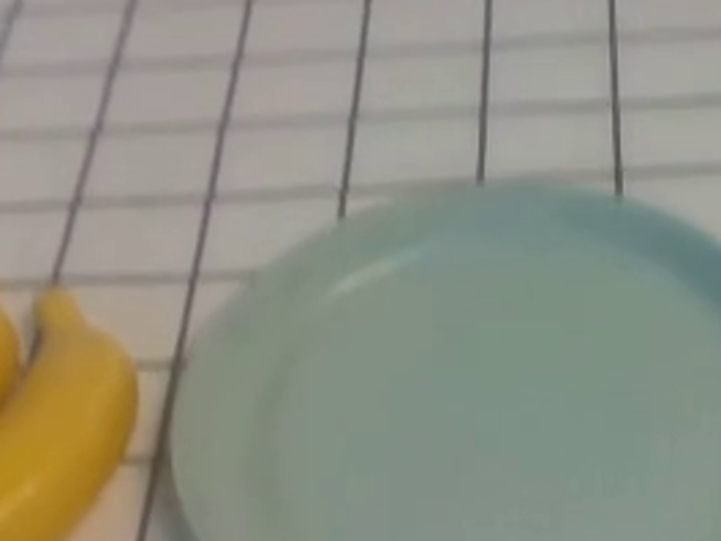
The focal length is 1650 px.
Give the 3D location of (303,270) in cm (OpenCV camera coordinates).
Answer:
(-1.9, 0.0, 54.6)

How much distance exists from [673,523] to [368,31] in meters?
0.27

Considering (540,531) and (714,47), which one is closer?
(540,531)

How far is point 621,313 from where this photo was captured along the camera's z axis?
0.52 meters

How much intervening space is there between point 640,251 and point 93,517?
0.631ft

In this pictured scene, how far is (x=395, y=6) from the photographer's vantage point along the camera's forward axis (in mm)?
663

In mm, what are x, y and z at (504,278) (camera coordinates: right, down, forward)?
(47, 2, 543)

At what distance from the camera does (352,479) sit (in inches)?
19.39

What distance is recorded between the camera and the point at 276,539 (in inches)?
18.96

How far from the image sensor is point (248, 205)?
23.31 inches

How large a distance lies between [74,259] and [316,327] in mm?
98

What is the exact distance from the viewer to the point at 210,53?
65.9 cm

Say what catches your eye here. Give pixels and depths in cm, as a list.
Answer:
- blue-green plate (488, 422): 50.0 cm

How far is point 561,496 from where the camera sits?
47.5cm

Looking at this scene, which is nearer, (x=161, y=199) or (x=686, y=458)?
(x=686, y=458)

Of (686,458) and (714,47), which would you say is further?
(714,47)

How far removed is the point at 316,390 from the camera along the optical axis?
52.1 cm

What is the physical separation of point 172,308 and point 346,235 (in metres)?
0.06
